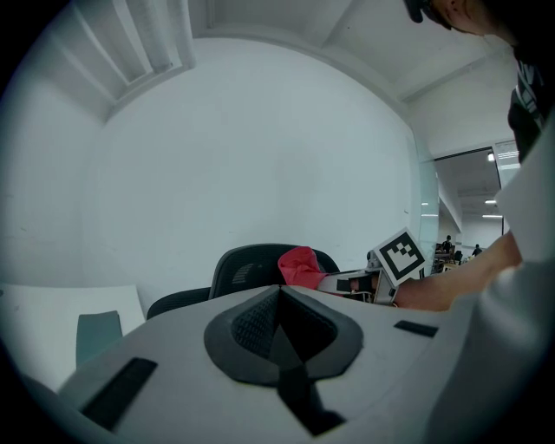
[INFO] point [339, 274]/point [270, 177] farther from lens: point [270, 177]
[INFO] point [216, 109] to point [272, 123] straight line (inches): 11.7
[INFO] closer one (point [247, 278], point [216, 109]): point [247, 278]
